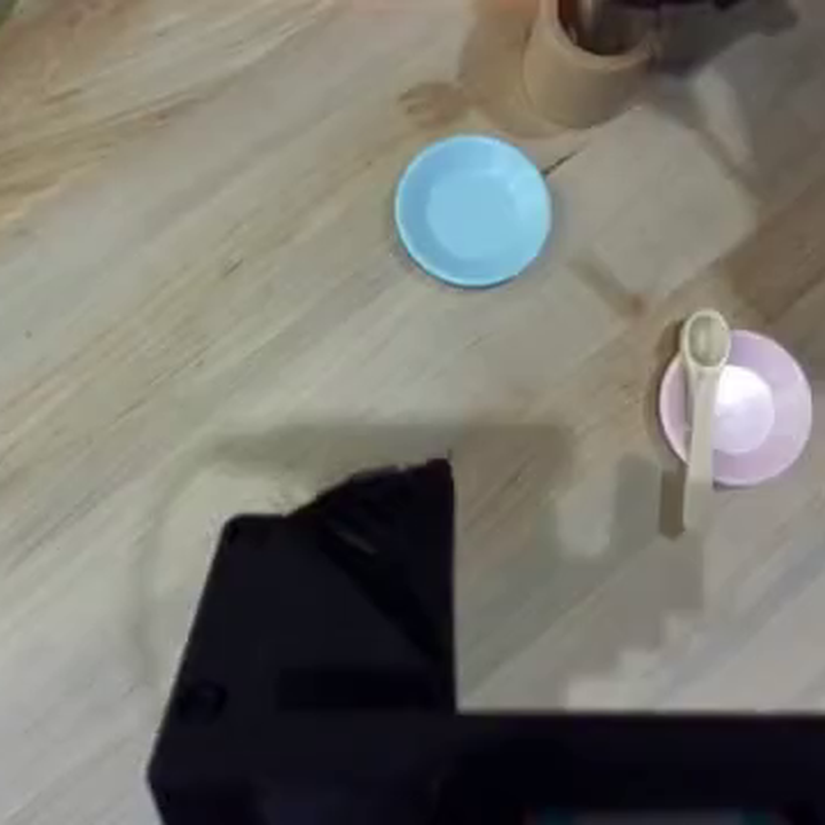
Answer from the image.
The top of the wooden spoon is 1.7 cm above the table.
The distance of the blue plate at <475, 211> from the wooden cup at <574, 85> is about 7.7 cm.
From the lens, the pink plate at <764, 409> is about 42.9 cm away.
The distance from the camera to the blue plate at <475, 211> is 43.0 cm.
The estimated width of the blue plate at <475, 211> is 7.8 cm.
